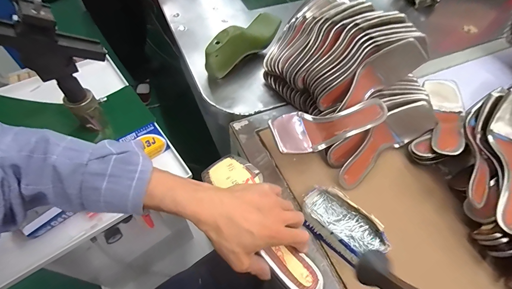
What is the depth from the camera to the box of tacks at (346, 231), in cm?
40.7
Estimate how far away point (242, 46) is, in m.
0.572
